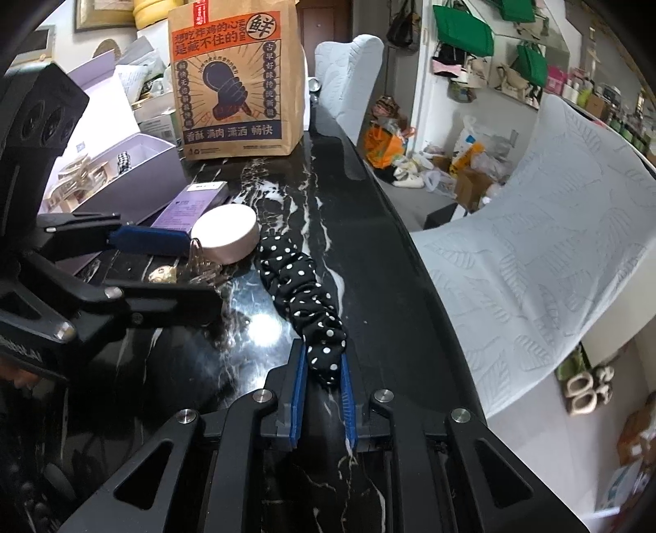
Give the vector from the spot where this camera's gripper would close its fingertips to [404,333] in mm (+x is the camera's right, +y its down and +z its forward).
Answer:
(46, -6, 9)

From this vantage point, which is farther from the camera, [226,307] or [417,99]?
[417,99]

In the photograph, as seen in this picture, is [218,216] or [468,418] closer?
[468,418]

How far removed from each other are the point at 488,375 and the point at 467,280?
221mm

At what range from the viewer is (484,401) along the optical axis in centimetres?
35.4

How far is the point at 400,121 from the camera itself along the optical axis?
5.618 ft

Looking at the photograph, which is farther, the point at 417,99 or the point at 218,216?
the point at 417,99

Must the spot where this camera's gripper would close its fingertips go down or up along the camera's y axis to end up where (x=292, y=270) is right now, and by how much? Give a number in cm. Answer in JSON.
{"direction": "up", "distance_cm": 4.2}

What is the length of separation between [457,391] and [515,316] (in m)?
0.469

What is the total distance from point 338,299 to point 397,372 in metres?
0.057

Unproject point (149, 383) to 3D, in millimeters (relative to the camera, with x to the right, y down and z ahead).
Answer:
(-102, 61, 114)

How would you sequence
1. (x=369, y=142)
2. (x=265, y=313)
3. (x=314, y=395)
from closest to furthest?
(x=314, y=395) < (x=265, y=313) < (x=369, y=142)

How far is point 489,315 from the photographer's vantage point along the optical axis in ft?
1.462

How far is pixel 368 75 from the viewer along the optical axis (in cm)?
42.8

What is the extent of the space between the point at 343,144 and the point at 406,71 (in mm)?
2027

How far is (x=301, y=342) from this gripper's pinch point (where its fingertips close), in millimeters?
21

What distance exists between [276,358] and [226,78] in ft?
0.989

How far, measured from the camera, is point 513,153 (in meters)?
1.332

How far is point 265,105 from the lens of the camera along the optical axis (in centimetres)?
23.5

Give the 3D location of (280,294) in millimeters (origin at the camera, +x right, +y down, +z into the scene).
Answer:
(-24, 8, 142)

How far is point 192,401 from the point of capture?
0.363 ft

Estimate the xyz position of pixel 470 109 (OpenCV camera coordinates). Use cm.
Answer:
(116.5, -135.1, 140.1)

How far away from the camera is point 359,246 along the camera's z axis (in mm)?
184

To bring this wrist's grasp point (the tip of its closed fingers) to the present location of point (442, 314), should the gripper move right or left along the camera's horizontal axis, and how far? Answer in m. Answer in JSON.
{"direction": "right", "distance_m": 0.075}

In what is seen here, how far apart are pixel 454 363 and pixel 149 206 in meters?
0.299

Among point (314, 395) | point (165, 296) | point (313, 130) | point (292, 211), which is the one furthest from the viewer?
point (313, 130)

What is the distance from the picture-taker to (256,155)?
0.938 feet
